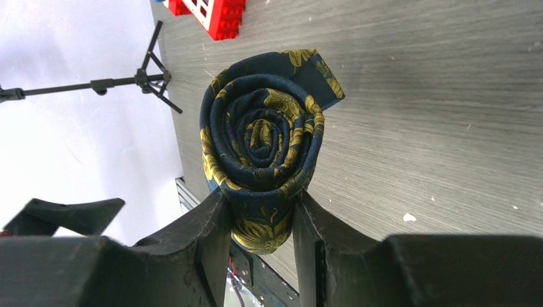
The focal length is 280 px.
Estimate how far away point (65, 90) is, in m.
0.543
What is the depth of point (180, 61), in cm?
52.6
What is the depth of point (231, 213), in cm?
12.5
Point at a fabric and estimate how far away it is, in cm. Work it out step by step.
Pixel: (268, 96)
Endpoints: (200, 118), (315, 163)
Span in the image = sqrt((315 - 200)^2 + (163 - 118)^2) = 123 px
Physical span: about 5.7 cm
Depth = focal length * physical span / span in the image = 280 * 5.7 / 123 = 13.0 cm
